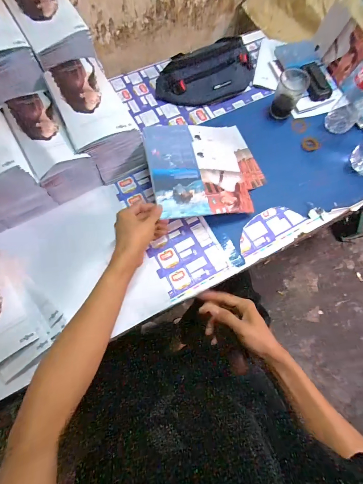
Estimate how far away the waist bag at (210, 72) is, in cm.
61.1
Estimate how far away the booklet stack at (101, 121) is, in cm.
52.0
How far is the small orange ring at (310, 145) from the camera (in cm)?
61.5
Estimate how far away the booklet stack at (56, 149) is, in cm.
51.3
